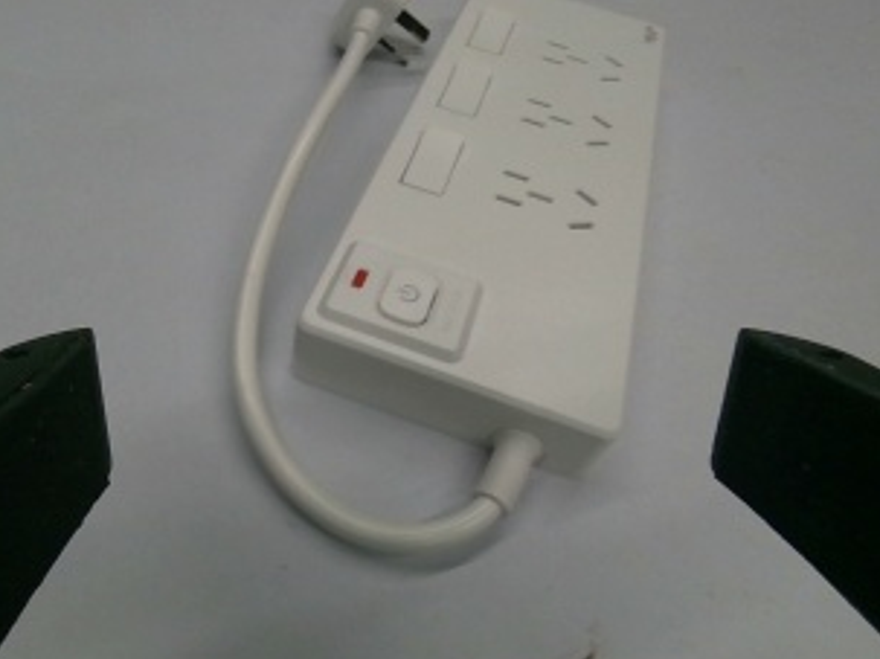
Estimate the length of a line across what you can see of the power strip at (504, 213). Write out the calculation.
Actual size ~ 8.4 cm
Opposite edges: (375, 172), (637, 257)
Size in pixels = sqrt((637 - 375)**2 + (257 - 172)**2) = 275 px
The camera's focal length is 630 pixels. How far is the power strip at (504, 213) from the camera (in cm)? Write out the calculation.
Distance = focal length * actual size / size in pixels = 630 * 8.4 / 275 = 19.2 cm
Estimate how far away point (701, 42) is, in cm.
32.1
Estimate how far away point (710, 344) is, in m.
0.21
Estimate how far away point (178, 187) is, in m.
0.22
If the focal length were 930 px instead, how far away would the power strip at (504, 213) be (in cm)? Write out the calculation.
Distance = focal length * actual size / size in pixels = 930 * 8.4 / 275 = 28.4 cm
